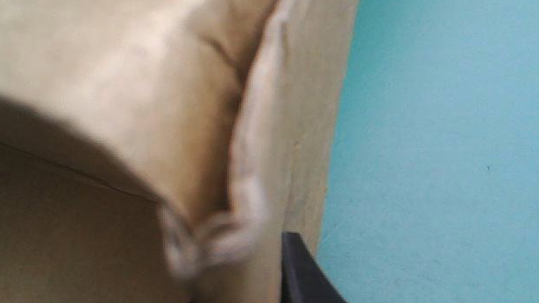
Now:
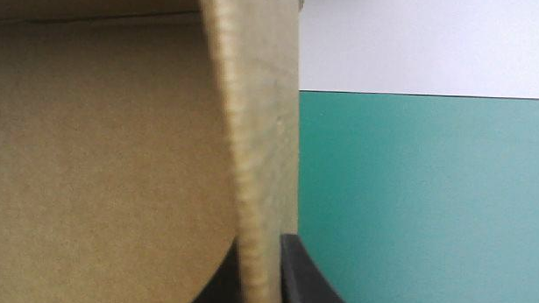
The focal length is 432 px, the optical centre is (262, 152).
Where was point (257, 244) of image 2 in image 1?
moved
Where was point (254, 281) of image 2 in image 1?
moved
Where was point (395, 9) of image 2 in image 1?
out of view
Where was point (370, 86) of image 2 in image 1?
out of view
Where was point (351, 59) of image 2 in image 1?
out of view
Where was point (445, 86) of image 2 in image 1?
out of view
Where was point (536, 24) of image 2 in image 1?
out of view
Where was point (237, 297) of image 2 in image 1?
on the gripper
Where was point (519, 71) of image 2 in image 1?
out of view
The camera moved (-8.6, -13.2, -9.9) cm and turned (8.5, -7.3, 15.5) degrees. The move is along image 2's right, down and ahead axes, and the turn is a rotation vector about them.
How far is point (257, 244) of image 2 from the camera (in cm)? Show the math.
Match in image 1: it moved, so can't triangulate
Depth by eye ≈ 7.8 cm
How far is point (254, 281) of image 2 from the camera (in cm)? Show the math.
Match in image 1: it moved, so can't triangulate
Depth by eye ≈ 8.0 cm
